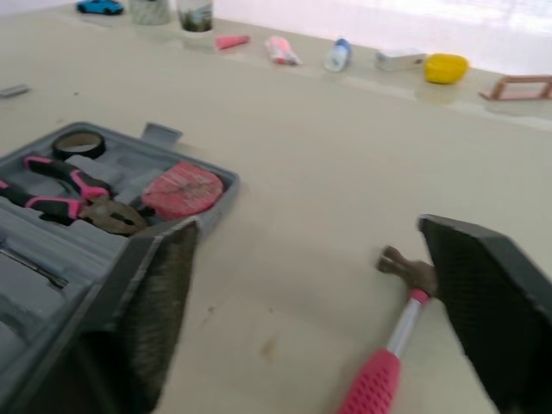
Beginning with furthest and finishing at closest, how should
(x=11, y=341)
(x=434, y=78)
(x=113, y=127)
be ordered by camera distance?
(x=434, y=78)
(x=113, y=127)
(x=11, y=341)

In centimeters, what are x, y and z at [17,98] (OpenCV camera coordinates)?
(-31.3, -13.0, 39.8)

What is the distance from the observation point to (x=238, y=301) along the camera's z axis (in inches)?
8.48

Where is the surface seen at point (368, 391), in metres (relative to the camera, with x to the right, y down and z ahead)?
(0.046, 0.093, 0.168)

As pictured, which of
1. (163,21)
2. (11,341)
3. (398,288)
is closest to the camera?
(11,341)

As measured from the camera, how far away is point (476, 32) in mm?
526

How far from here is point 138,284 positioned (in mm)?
61

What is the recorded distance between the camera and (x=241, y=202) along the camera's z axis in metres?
0.283

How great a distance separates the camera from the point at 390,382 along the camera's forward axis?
0.570 feet

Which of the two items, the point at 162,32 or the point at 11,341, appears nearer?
the point at 11,341

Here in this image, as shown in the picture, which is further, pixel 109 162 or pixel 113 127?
pixel 113 127

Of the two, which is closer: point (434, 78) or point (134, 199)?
point (134, 199)

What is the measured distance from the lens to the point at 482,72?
1.810ft

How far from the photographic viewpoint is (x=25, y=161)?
286mm

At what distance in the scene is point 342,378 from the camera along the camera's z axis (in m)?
0.182

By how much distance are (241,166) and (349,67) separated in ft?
1.185

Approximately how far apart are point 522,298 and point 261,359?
0.510 feet

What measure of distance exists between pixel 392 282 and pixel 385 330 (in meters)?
0.039

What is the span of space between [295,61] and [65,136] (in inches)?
14.97

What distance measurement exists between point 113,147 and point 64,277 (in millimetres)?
154

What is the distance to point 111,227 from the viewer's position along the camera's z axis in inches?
9.41

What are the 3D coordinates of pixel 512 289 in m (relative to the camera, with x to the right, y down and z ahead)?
(0.044, 0.016, 0.063)

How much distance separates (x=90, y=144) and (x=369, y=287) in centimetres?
28.0
